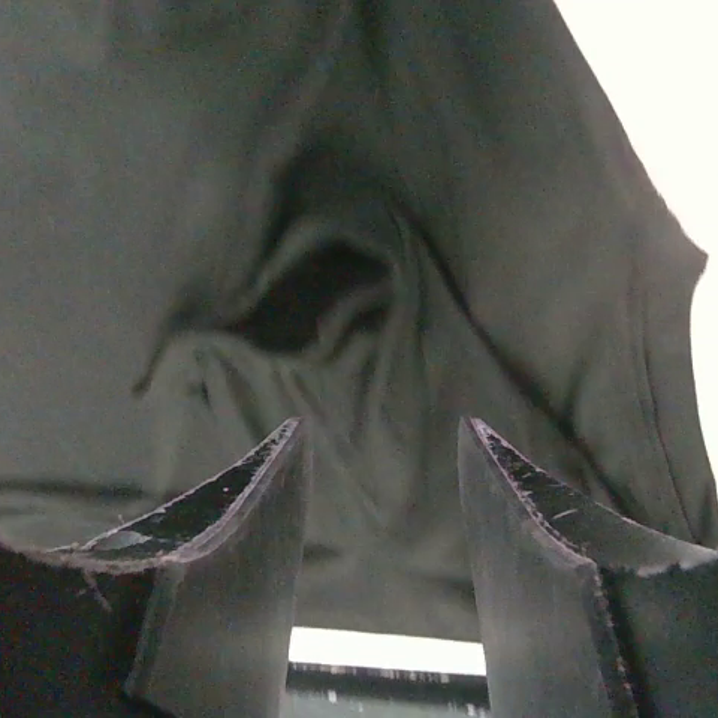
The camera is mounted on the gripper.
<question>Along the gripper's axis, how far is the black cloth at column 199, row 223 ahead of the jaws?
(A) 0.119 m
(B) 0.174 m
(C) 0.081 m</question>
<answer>(A)</answer>
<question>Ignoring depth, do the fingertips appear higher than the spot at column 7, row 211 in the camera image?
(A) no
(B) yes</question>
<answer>(A)</answer>
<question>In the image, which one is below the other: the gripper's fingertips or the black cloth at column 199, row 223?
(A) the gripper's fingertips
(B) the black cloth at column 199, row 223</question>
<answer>(A)</answer>
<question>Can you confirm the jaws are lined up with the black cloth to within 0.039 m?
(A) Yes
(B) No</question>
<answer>(B)</answer>
